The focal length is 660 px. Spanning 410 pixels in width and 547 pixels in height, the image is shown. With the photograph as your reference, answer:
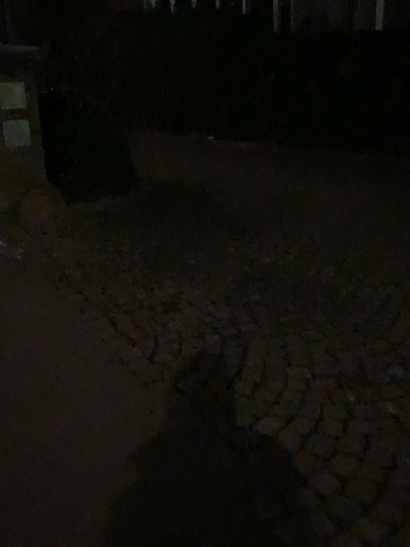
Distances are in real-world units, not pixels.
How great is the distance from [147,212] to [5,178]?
0.99 meters

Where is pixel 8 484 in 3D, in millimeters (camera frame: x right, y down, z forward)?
(-583, 628, 2008)

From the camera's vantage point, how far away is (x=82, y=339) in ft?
9.35

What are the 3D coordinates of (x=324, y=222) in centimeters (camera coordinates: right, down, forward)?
(86, -37, 470)

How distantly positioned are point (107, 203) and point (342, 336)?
254 centimetres

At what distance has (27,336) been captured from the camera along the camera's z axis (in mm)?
2881

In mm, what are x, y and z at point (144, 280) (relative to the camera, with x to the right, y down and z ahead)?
(-316, 37, 3472)

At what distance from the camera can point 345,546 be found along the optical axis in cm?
175

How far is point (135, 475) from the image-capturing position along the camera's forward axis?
2.02 m

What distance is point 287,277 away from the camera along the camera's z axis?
11.7 ft

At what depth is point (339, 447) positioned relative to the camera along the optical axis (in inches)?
84.1

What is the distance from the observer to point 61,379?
2.55 m

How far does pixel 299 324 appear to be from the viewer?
9.83ft

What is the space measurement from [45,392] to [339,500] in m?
1.14

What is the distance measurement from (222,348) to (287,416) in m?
0.55

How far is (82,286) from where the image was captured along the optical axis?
3.38 meters
